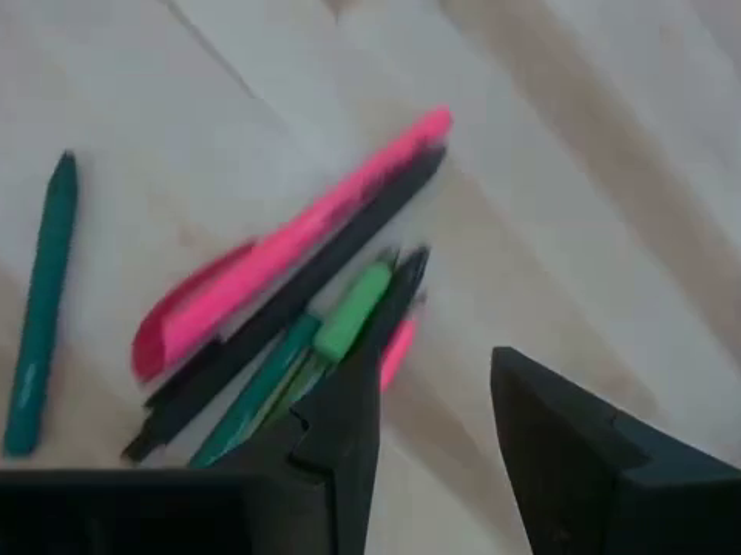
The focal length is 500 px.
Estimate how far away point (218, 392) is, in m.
0.158
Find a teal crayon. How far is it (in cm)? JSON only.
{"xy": [40, 301], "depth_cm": 14.3}
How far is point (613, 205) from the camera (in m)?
0.209
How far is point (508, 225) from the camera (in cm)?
19.4
